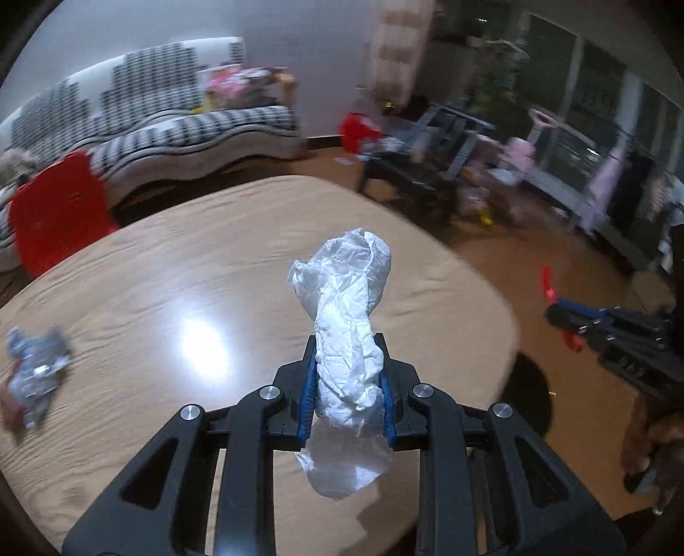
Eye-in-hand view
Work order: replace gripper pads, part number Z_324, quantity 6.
Depth estimate for the spot at (334, 136), please. I need it in metres. -> The range from the camera to the spot at (334, 136) is 2.058 m.
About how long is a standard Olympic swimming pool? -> 50 metres
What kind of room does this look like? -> It looks like a living area in a home.
Which of these is closer to the viewer: the spot at (460, 205) or the counter at (170, 265)? -> Measured from the camera, the closer of the spot at (460, 205) and the counter at (170, 265) is the counter at (170, 265).
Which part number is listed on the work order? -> The part number listed is Z_324.
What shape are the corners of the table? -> The table's corners are smoothly rounded.
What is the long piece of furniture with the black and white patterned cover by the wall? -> A sofa
Looking at this photo, would you say the spot at (134, 178) is nearer to the camera than the spot at (221, 308)? (Y/N) -> N
Estimate how far from the lens the spot at (138, 316) is. I need it in metres. -> From where the picture was taken, the spot at (138, 316) is about 0.223 m away.
